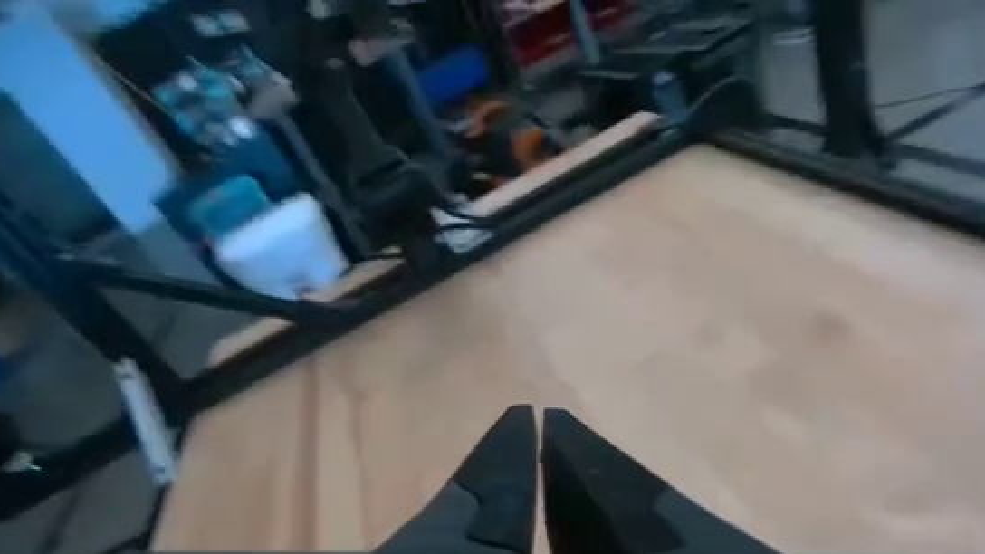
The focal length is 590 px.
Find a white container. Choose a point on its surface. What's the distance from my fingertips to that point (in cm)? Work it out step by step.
Where the fingertips would meet: at (542, 429), depth ≈ 10.9 cm
White container: at (279, 254), depth ≈ 236.2 cm
Forward = object depth - fingertip depth = 236.2 - 10.9 = 225.3 cm
Right of the fingertips ≈ -83.9 cm
Down from the fingertips ≈ -32.1 cm
Distance = sqrt(forward^2 + right^2 + down^2) = sqrt(225.3^2 + (-83.9)^2 + (-32.1)^2) = 242.5 cm
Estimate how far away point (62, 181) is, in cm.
445.5
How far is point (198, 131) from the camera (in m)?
2.60
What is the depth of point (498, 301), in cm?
63.9
